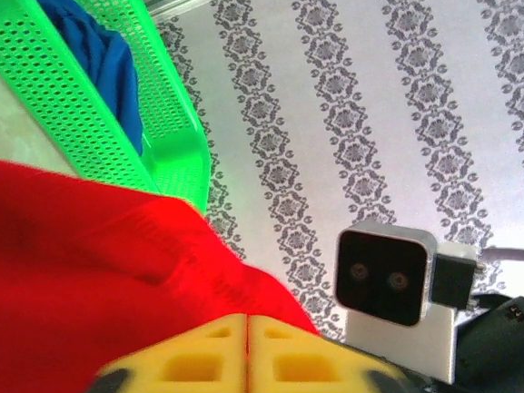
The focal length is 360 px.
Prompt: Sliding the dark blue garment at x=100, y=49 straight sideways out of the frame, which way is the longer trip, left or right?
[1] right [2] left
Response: [1] right

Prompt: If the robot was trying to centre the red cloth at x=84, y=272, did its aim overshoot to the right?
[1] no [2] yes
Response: [2] yes

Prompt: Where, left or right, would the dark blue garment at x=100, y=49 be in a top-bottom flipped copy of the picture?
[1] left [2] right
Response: [1] left

